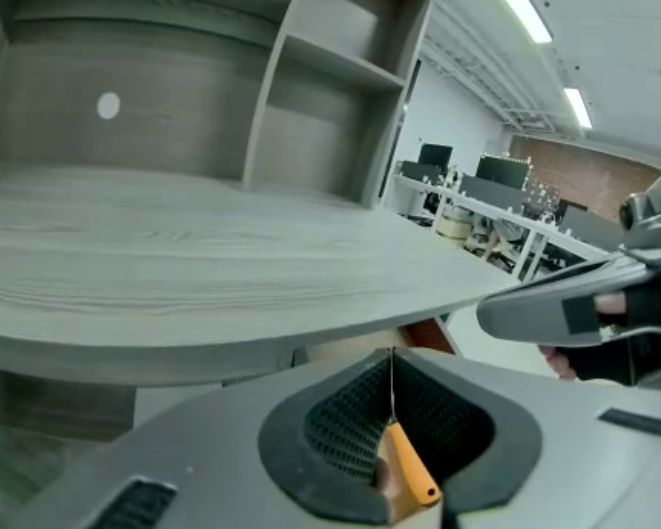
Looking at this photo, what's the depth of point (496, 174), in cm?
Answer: 194.1
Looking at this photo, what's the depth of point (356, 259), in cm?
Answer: 22.9
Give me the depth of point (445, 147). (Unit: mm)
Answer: 2561
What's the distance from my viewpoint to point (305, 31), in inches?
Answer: 13.9
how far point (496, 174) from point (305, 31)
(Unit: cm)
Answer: 246.8
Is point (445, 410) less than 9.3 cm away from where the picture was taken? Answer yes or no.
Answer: yes
